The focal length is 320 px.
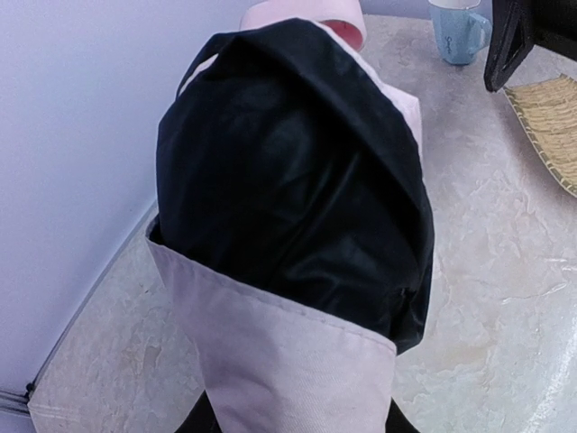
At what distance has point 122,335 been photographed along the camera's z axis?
39.9 cm

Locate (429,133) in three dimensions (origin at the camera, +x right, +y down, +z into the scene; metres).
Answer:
(0.186, -0.110, 0.386)

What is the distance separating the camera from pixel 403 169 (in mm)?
59

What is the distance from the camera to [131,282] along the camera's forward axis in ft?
1.461

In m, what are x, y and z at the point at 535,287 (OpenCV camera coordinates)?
(0.243, 0.069, 0.243)

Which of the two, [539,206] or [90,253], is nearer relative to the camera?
[539,206]

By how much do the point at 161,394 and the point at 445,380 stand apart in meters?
0.321

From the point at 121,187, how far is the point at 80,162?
87mm

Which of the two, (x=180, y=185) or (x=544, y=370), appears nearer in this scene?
(x=180, y=185)

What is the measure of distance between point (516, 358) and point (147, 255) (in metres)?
0.496

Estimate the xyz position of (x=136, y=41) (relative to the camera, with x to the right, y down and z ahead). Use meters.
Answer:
(-0.240, -0.277, 0.409)

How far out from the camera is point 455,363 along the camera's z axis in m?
0.243

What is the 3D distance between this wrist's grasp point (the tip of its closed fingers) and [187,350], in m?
0.305

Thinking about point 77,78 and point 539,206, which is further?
point 77,78

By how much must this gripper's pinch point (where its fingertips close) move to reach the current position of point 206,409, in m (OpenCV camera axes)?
(-0.020, -0.007, -0.032)

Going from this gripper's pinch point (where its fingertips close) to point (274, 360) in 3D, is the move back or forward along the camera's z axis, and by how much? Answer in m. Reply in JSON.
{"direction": "back", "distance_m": 0.041}

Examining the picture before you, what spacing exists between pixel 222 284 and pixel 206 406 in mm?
32

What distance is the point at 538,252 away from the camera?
0.258m

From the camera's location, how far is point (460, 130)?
14.56 inches

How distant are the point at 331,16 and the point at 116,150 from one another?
1.532ft

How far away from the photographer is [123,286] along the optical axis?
44.7 centimetres

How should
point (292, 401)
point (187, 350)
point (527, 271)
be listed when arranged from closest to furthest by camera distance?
point (292, 401) → point (527, 271) → point (187, 350)

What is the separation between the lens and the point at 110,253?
1.662 ft

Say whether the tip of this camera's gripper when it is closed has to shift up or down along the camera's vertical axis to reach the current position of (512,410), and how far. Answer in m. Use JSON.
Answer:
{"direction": "down", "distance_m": 0.121}

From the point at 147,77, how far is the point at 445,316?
531 mm

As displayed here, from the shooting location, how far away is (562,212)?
264 millimetres

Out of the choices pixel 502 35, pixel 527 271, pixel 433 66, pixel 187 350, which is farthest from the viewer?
pixel 433 66
